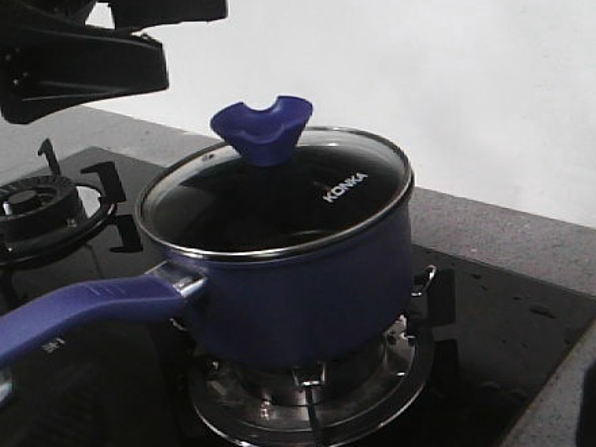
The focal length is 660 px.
Q: If you measured from the camera, would point (200, 408) or point (53, 65) be closer?
A: Point (53, 65).
Q: If you measured from the camera, would point (150, 367) or point (412, 51) be closer?
A: Point (150, 367).
Q: If you measured from the camera, would point (20, 197) or point (562, 304) be closer?
A: Point (562, 304).
Q: What's the z-distance of point (360, 409) from the camera? Measure in centimeters.
A: 42.9 cm.
